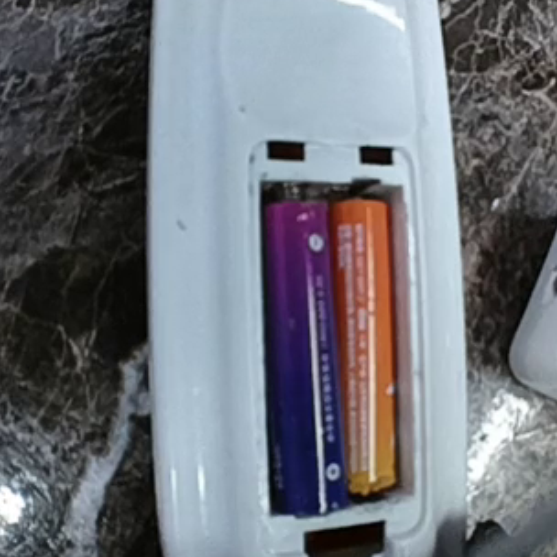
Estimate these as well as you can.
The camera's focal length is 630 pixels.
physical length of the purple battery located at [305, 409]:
4.3 cm
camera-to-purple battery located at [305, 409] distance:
8.1 cm
